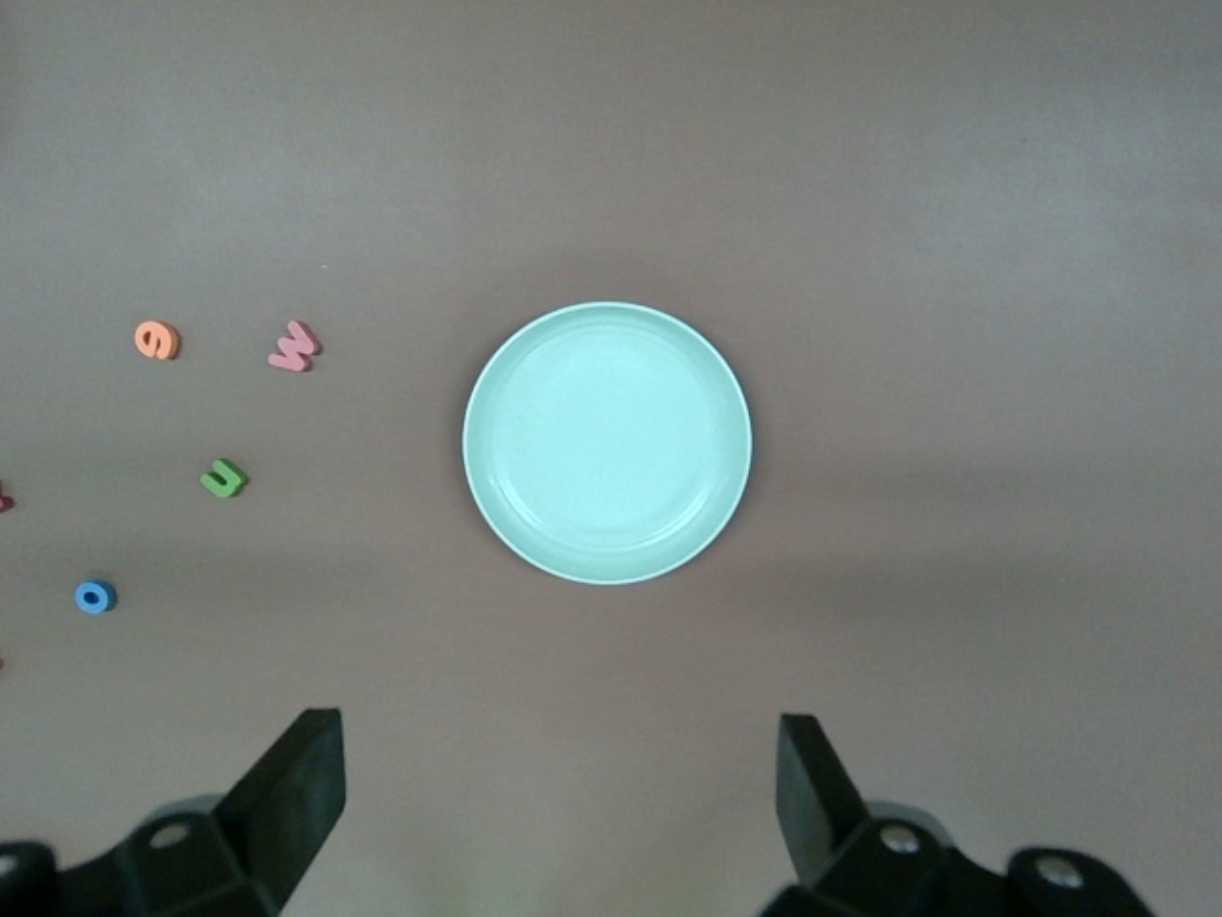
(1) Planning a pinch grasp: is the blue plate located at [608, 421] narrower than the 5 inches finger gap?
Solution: No
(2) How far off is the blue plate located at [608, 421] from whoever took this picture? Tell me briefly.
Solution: The camera sees the blue plate located at [608, 421] at a depth of 52.3 centimetres.
